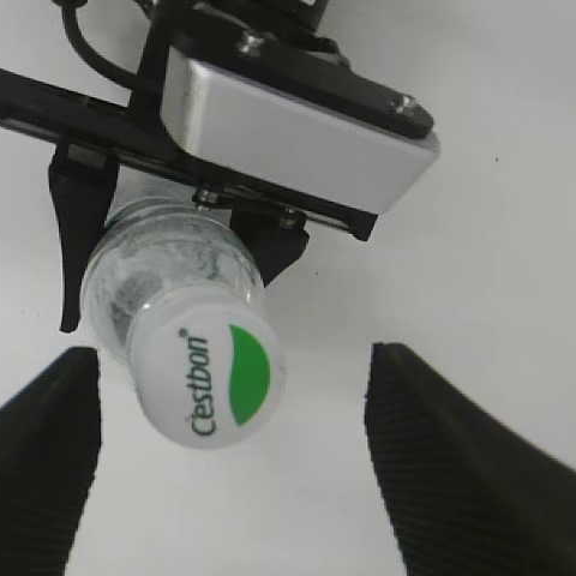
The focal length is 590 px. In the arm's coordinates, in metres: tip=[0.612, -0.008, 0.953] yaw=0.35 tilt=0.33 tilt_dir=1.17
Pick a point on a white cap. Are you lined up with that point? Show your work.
White cap: pixel (208, 382)
Going straight down, the gripper lands at: (238, 389)
Offset right in the picture ≈ -0.007 m
Offset up in the picture ≈ 0.006 m
Picture right, in the arm's axes = (cos(yaw), sin(yaw)) = (cos(0.35), sin(0.35)) = (0.939, 0.343)
Picture up, in the arm's axes = (-sin(yaw), cos(yaw)) = (-0.343, 0.939)
Move = offset right · picture right + offset up · picture up = -0.007 · (0.939, 0.343) + 0.006 · (-0.343, 0.939) = (-0.009, 0.003) m
Goal = tip + move = (0.612, -0.008) + (-0.009, 0.003) = (0.603, -0.005) m
Distance to move = √((-0.009)² + 0.003²) = 0.009 m
Lined up (within 0.02 m)? 0.009 < 0.02, so yes
